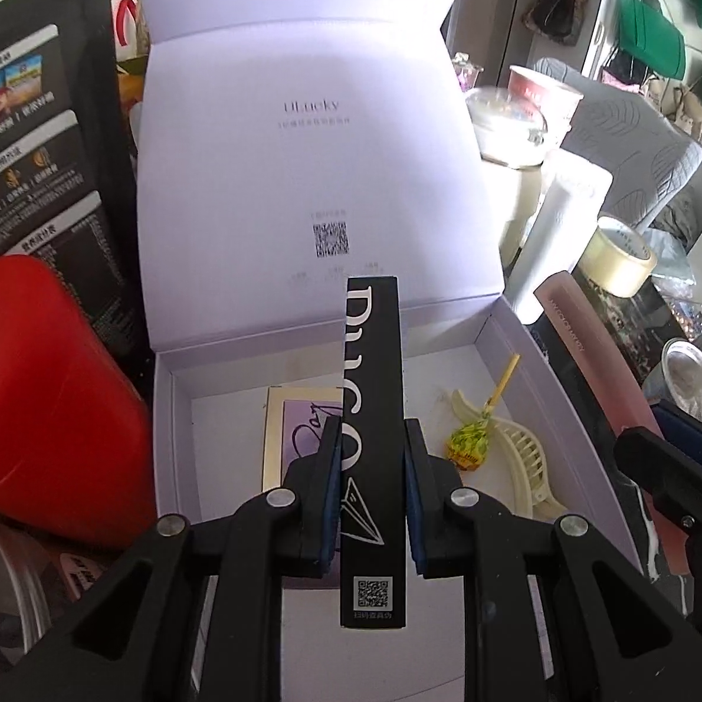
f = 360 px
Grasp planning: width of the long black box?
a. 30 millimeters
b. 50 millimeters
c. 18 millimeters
c.
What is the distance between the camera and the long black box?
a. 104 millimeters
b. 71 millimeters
a.
